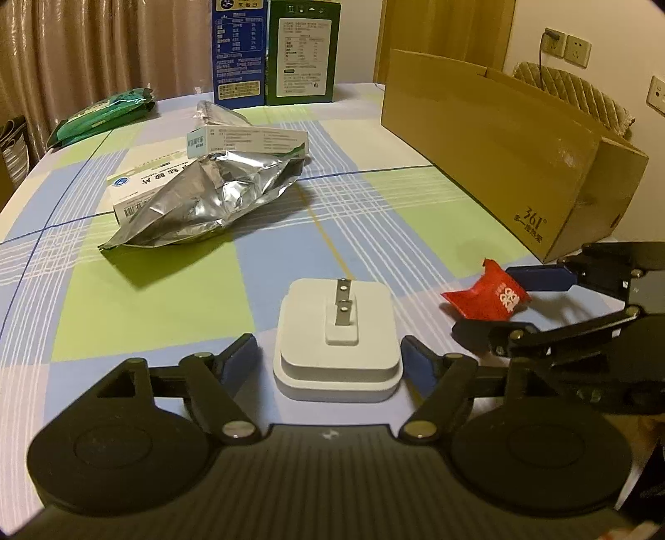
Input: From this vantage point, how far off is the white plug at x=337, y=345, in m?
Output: I'd say 0.132 m.
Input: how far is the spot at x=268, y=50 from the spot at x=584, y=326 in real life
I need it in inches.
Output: About 21.3 in, straight-line.
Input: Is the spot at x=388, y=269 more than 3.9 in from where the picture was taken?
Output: Yes
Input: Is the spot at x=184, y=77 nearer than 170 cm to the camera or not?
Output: Yes
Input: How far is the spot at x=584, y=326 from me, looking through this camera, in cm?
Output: 10.3 cm from the camera.
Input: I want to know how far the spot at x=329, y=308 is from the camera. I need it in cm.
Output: The spot at x=329, y=308 sits about 14.5 cm away.
